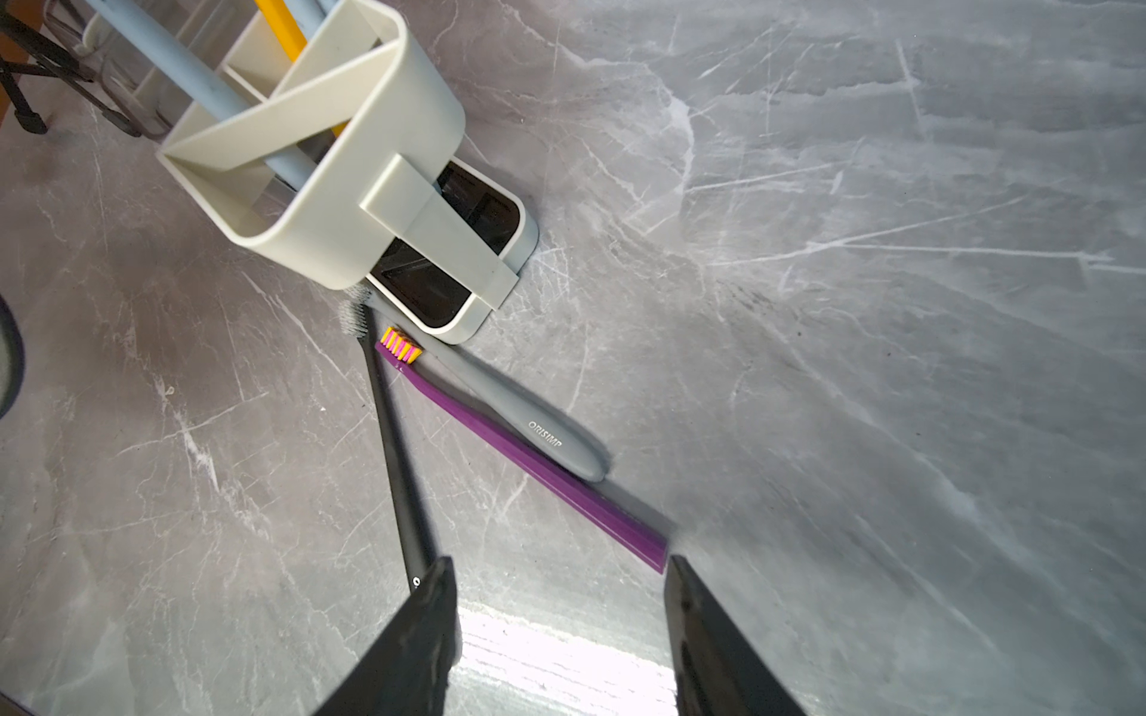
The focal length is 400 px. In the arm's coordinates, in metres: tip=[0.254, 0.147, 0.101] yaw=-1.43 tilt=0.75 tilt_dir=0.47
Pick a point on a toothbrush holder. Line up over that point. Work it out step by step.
Toothbrush holder: pixel (334, 210)
Where the gripper would land: (617, 525)
Offset right in the picture: about -0.070 m
Offset up in the picture: about 0.095 m
Picture right, in the arm's axes = (cos(yaw), sin(yaw)) = (cos(-1.43), sin(-1.43)) = (0.140, -0.990)
Picture up, in the arm's axes = (-sin(yaw), cos(yaw)) = (0.990, 0.140)
Move = offset right * picture right + offset up * picture up = -0.070 * (0.140, -0.990) + 0.095 * (0.990, 0.140) = (0.084, 0.083) m
Goal = tip + move = (0.254, 0.147) + (0.084, 0.083) = (0.338, 0.230) m
Length of the move = sqrt(0.084^2 + 0.083^2) = 0.118 m
Lined up before moving (within 0.02 m)? 0.118 >= 0.02, so no
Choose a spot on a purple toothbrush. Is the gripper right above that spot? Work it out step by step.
Purple toothbrush: pixel (527, 459)
Where the gripper would land: (617, 525)
Offset right in the picture: about -0.041 m
Offset up in the picture: about 0.025 m
Picture right, in the arm's axes = (cos(yaw), sin(yaw)) = (cos(-1.43), sin(-1.43)) = (0.140, -0.990)
Picture up, in the arm's axes = (-sin(yaw), cos(yaw)) = (0.990, 0.140)
Move = offset right * picture right + offset up * picture up = -0.041 * (0.140, -0.990) + 0.025 * (0.990, 0.140) = (0.019, 0.044) m
Goal = tip + move = (0.254, 0.147) + (0.019, 0.044) = (0.273, 0.191) m
Length of the move = sqrt(0.019^2 + 0.044^2) = 0.048 m
Lined up (within 0.02 m)? 0.048 >= 0.02, so no
